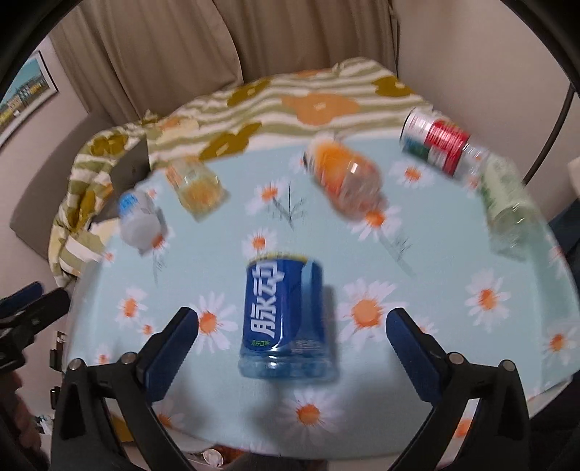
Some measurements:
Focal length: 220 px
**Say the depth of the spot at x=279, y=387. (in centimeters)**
Approximately 16.3 cm.

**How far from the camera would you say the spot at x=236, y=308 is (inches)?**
Somewhere near 8.3 in.

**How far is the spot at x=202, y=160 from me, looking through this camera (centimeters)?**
About 71.0 cm from the camera.

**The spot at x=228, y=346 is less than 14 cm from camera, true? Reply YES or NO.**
NO

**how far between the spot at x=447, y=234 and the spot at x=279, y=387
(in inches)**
Straight line: 9.0 in.

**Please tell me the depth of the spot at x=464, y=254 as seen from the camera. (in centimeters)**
18.5 cm or so.

